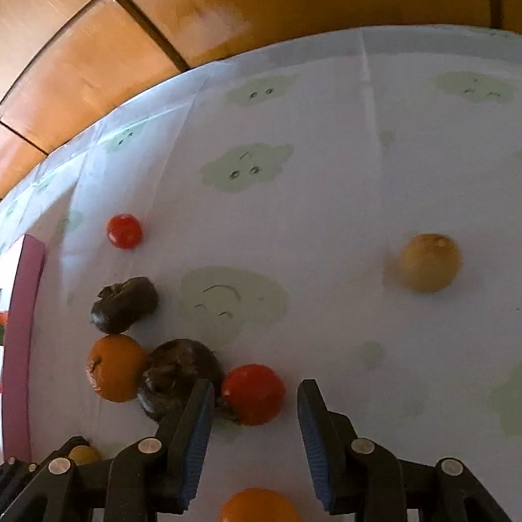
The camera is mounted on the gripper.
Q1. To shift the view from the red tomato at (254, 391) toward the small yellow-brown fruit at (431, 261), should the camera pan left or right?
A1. right

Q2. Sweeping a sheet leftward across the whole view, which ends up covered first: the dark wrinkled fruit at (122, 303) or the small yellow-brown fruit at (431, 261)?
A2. the small yellow-brown fruit

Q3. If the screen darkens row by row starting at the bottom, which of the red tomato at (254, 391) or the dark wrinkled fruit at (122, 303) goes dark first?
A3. the red tomato

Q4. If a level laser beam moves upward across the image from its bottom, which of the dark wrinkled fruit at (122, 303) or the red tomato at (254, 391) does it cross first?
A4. the red tomato

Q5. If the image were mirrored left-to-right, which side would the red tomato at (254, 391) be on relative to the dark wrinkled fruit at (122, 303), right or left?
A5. left

